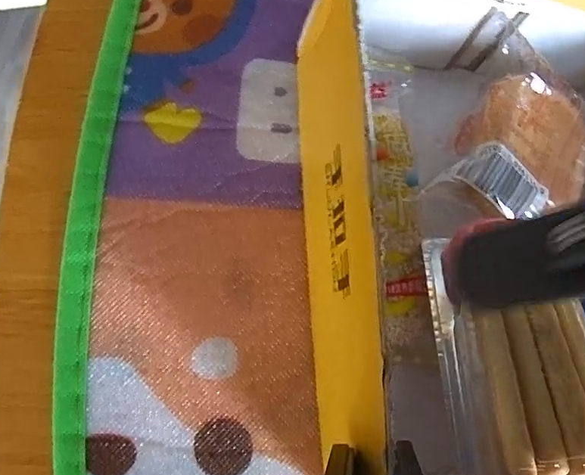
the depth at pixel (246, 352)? Seen from the camera, pixel (246, 352) lies at a depth of 202 mm.
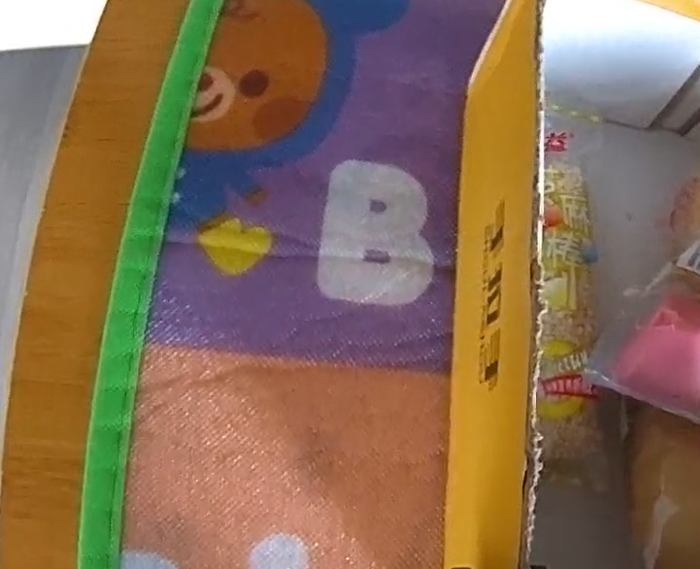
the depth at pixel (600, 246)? Seen from the camera, pixel (600, 246) lies at a depth of 211 mm.
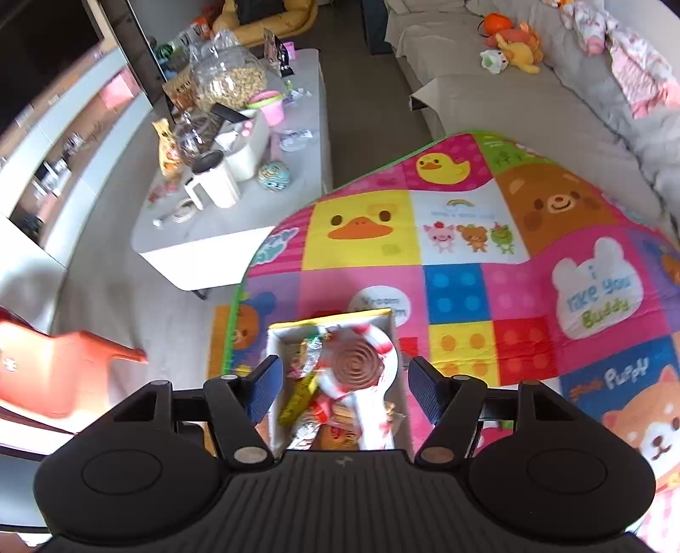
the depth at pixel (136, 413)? Seen from the camera, pixel (136, 413) lies at a depth of 69 mm.
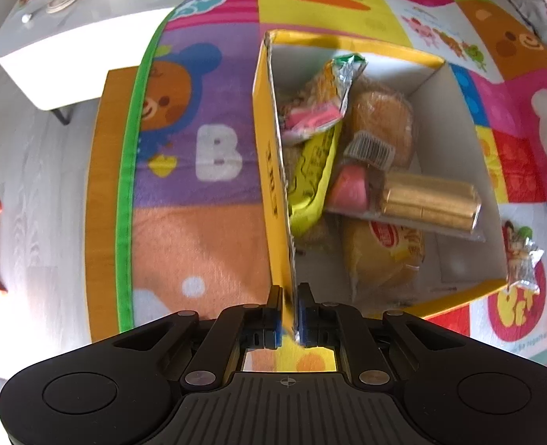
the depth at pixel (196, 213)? Seen from the camera, pixel (196, 213) lies at a depth of 211 mm.
